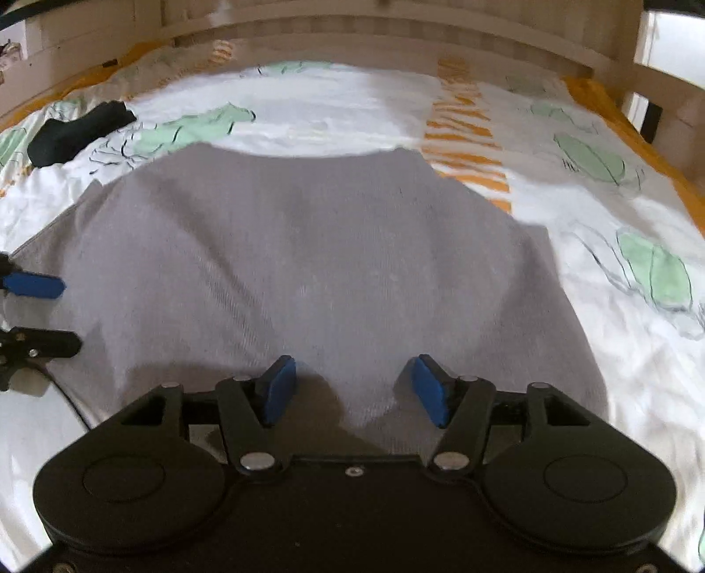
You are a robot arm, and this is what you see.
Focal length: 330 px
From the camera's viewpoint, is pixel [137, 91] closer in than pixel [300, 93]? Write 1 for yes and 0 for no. 0
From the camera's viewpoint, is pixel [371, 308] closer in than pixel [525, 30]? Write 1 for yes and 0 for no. 1
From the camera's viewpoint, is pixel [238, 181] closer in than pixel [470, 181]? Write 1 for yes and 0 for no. 1
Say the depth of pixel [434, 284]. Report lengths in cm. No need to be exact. I'd say 17 centimetres.
